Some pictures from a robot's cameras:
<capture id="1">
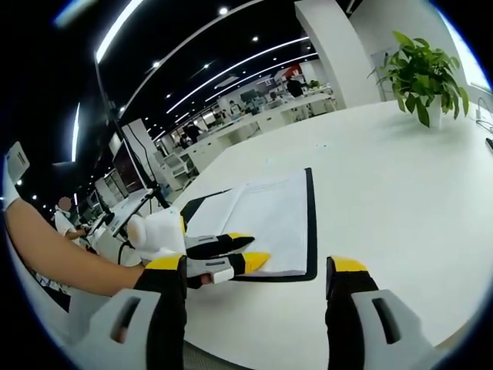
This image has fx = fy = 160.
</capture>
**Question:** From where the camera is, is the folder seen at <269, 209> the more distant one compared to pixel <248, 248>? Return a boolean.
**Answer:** true

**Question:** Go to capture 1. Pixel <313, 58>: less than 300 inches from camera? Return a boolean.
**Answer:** true

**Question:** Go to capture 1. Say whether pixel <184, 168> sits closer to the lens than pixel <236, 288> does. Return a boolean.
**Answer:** false

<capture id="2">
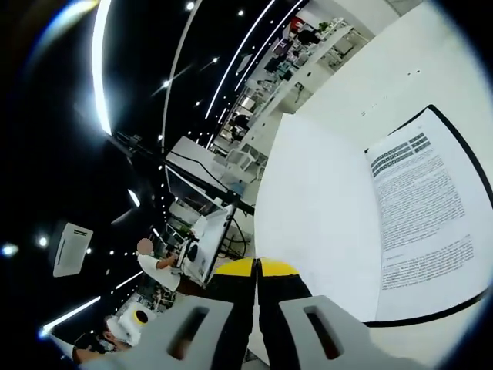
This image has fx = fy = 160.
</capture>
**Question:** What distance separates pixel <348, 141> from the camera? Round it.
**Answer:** about 14 inches

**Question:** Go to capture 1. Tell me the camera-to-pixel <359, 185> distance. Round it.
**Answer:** about 11 inches

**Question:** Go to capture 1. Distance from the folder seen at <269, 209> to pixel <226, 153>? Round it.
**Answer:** about 33 inches

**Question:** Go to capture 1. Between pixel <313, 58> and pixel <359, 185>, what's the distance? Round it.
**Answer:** about 286 inches

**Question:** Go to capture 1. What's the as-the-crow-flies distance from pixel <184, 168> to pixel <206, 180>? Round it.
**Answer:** about 106 inches

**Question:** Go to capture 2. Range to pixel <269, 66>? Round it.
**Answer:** about 175 inches

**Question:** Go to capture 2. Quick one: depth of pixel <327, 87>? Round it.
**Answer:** about 26 inches

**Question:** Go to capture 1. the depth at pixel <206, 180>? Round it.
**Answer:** about 31 inches

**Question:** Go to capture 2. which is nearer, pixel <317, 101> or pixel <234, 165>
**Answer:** pixel <317, 101>

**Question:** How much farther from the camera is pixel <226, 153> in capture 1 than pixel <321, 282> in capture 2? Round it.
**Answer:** 34 inches

